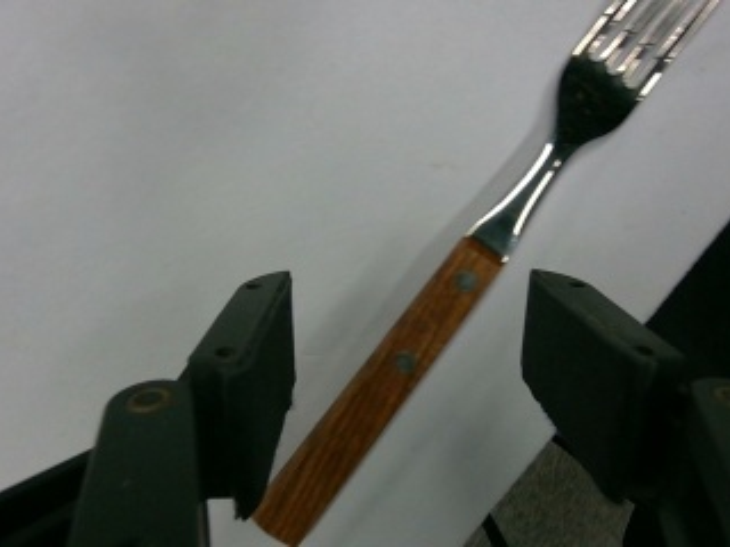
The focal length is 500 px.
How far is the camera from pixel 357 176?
5.71 inches

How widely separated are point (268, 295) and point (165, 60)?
0.308 ft

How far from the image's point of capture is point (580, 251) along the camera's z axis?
0.478 ft

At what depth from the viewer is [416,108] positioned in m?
0.145

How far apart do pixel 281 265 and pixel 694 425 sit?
10.8cm

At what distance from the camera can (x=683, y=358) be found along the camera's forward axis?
0.070m

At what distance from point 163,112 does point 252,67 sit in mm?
29

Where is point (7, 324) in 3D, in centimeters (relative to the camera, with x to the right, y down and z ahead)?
(-10.5, 1.5, 14.5)

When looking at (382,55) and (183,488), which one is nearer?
(183,488)

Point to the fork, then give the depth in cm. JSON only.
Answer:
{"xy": [423, 343], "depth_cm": 14.6}

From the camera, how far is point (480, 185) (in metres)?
0.145

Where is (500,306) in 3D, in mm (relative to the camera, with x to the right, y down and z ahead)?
(40, 10, 146)

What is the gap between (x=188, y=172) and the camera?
0.145 metres

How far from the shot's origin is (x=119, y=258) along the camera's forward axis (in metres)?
0.145

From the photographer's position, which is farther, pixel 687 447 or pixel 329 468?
pixel 329 468

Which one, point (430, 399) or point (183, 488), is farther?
point (430, 399)

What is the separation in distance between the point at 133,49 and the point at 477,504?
168 mm

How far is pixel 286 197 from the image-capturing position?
14.5 cm
